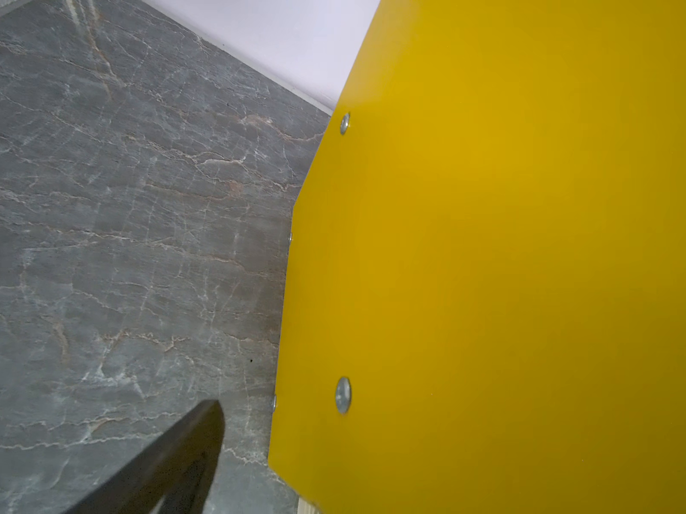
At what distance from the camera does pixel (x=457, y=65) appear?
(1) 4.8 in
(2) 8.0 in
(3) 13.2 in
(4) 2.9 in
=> 4
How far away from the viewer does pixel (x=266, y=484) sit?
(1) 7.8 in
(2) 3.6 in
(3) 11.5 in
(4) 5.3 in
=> 1
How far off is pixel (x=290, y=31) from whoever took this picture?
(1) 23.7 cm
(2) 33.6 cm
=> 2
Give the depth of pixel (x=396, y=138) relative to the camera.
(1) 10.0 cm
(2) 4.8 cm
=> 1
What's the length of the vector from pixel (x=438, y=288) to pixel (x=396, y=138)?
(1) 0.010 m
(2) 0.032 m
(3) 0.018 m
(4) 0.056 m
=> 4
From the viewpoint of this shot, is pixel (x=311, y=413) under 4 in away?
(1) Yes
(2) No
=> 2
